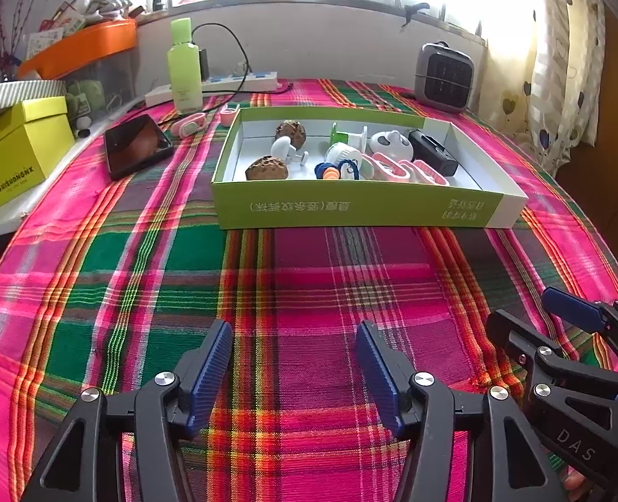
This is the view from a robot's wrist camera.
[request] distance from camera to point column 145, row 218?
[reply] About 174 mm.
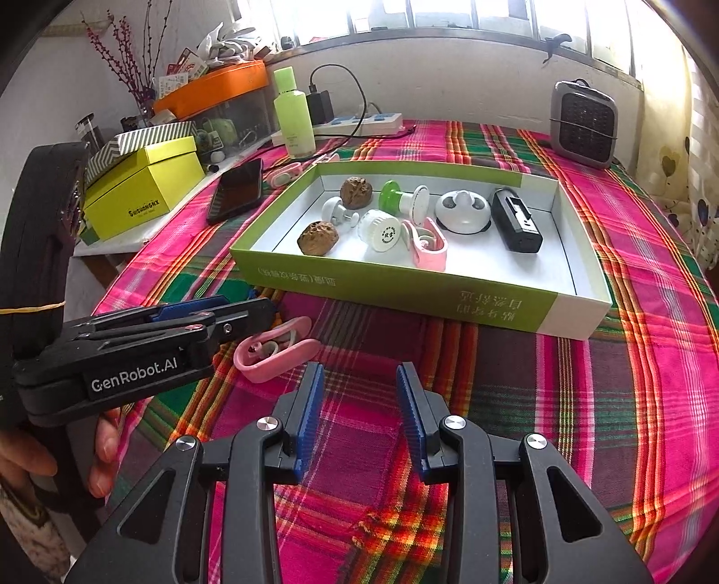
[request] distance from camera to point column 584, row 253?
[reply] About 134 mm.
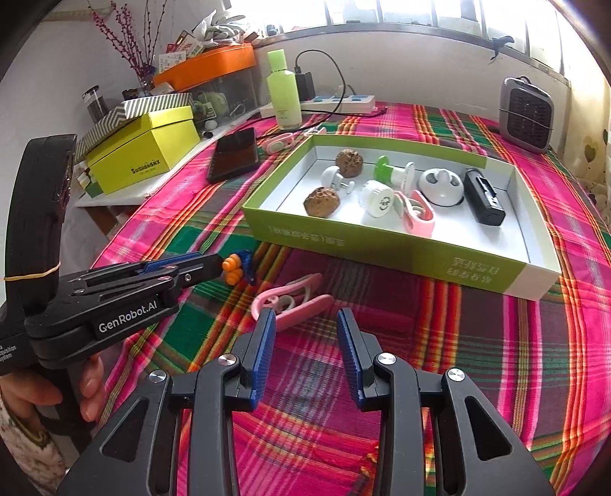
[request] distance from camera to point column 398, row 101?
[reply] About 484 mm.
